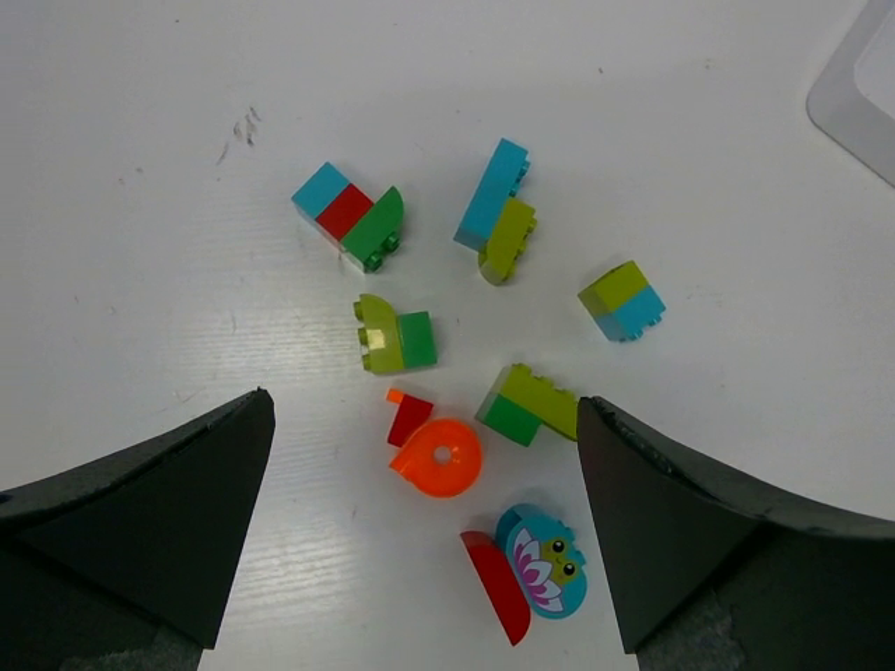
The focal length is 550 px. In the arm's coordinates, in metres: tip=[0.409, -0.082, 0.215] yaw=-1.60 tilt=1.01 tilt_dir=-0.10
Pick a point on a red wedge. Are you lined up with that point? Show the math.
Red wedge: at (495, 586)
Spot straight below the gripper: (403, 404)
Offset right in the image ≈ 0.055 m
Offset up in the image ≈ -0.105 m
Image right, in the arm's axes = (cos(yaw), sin(yaw)) = (cos(-1.60), sin(-1.60)) = (-0.029, -1.000)
Image up, in the arm's axes = (-sin(yaw), cos(yaw)) = (1.000, -0.029)
Move = offset right * image right + offset up * image up = 0.055 * (-0.029, -1.000) + (-0.105) * (1.000, -0.029) = (-0.107, -0.052) m
Target = tip + move = (0.409, -0.082) + (-0.107, -0.052) = (0.302, -0.134) m
Distance to move = sqrt((-0.107)^2 + (-0.052)^2) = 0.119 m
Lined up (within 0.02 m)? 0.119 >= 0.02, so no
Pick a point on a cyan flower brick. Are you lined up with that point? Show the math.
Cyan flower brick: at (546, 559)
Spot straight below the gripper: (403, 404)
Offset right in the image ≈ 0.085 m
Offset up in the image ≈ -0.091 m
Image right, in the arm's axes = (cos(yaw), sin(yaw)) = (cos(-1.60), sin(-1.60)) = (-0.029, -1.000)
Image up, in the arm's axes = (-sin(yaw), cos(yaw)) = (1.000, -0.029)
Move = offset right * image right + offset up * image up = 0.085 * (-0.029, -1.000) + (-0.091) * (1.000, -0.029) = (-0.093, -0.082) m
Target = tip + move = (0.409, -0.082) + (-0.093, -0.082) = (0.316, -0.164) m
Distance to move = sqrt((-0.093)^2 + (-0.082)^2) = 0.124 m
Lined up (within 0.02 m)? 0.124 >= 0.02, so no
